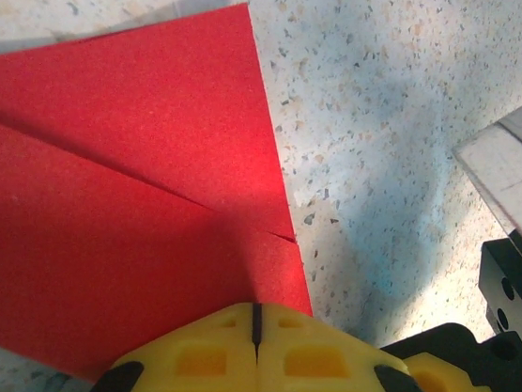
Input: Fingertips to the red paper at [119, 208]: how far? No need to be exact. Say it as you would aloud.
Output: five centimetres
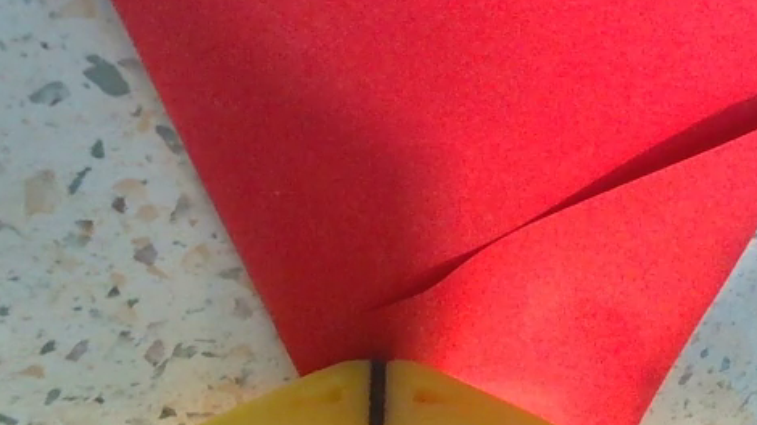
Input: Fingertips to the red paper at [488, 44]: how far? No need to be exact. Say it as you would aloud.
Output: five centimetres
